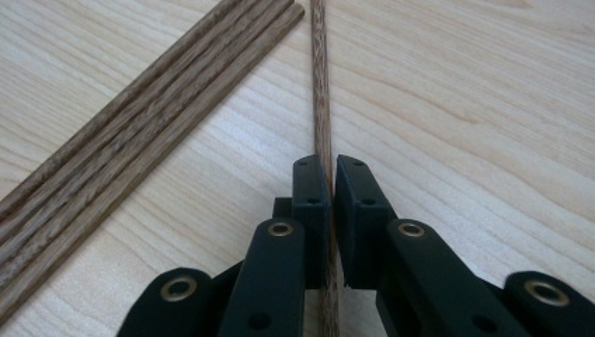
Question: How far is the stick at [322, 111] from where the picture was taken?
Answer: 13.0 cm

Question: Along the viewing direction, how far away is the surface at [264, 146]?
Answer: 12.2 cm

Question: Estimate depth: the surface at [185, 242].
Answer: 10.5 cm

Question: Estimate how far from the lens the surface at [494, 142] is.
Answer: 13.0 cm

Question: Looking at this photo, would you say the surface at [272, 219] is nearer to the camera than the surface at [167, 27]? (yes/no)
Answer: yes

